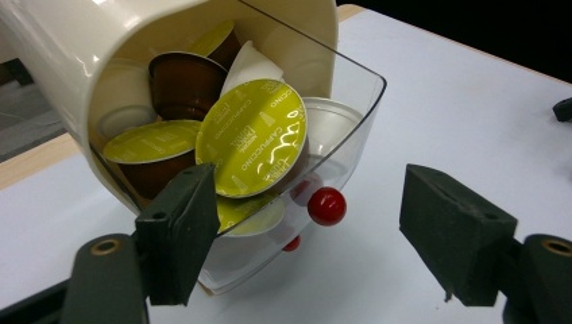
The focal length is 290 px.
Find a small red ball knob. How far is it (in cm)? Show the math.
Pixel: (327, 205)
Edge pixels: (327, 188), (327, 226)
Span in pixels = 226 - 188 = 38 px
Real span: about 1.9 cm
Distance from the camera = focal length * real span / span in pixels = 290 * 1.9 / 38 = 14.5 cm
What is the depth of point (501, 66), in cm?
41.0
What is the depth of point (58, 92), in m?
0.100
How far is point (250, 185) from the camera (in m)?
0.127
